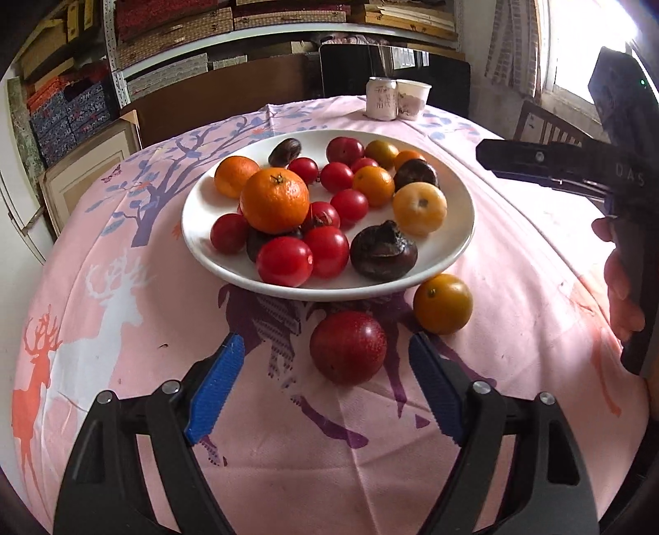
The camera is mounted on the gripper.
How far apart, point to point, are pixel (199, 341) and the pink tablecloth seen at (514, 263)? No need to be exact.
Answer:
26 centimetres.
From this vantage point, how far off is the yellow-orange fruit seen at (443, 303)? No need to be exact.
Answer:
13 centimetres.
From the yellow-orange fruit seen at (443, 303), how far is pixel (517, 370)? No need to be exact.
Answer:
8 centimetres.
Estimate depth: pixel (199, 341). No need to be exact.
Answer:
15 centimetres.
what is the distance from camera to the white plate seen at (459, 243) minus the distance to the red plum seen at (348, 347)
No need to be exact.
Answer:
4 centimetres.
what is distance between the red plum seen at (348, 347) and the white plate seen at (459, 243)
No need to be exact.
Answer:
10 centimetres.
How far is pixel (406, 415) from pixel (343, 429)? No need to be exact.
Answer:
3 centimetres.
